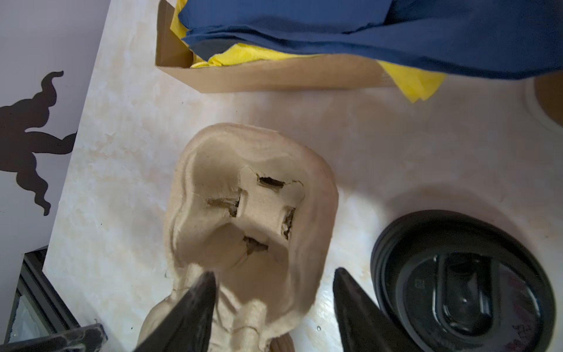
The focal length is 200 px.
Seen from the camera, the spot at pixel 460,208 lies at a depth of 135 millimetres.
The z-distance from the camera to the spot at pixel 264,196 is 152 millimetres.
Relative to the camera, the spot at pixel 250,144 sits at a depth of 114 millimetres.
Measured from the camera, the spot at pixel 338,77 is 143 millimetres away.
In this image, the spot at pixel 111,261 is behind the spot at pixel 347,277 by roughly 190 millimetres.
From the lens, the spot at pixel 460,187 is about 136 millimetres away.
